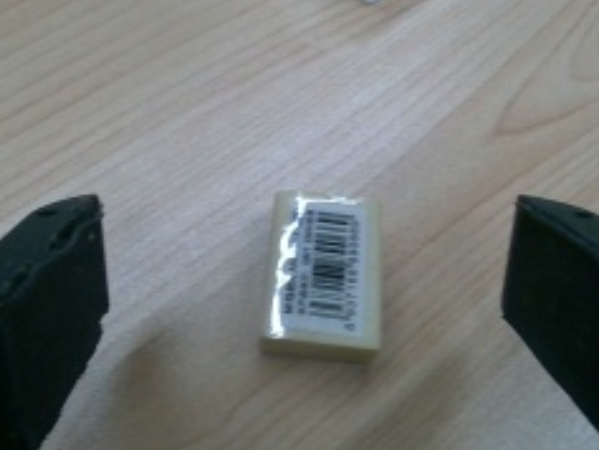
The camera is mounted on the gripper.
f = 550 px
1. Which of the surface at (552, 233) and the surface at (438, 388) is at the greater distance from the camera?
the surface at (438, 388)
2. Which of the surface at (29, 145) and the surface at (261, 317) is at the greater distance from the camera?
the surface at (29, 145)
3. Which of the barcode label at pixel (322, 274) and the surface at (453, 39) is at the greater distance from the camera?
the surface at (453, 39)
4. Judging from the image, how far is the surface at (261, 317) from the barcode label at pixel (322, 274)?
approximately 0.015 m
5. How far off is the surface at (438, 388) from the surface at (552, 233)?
approximately 0.045 m
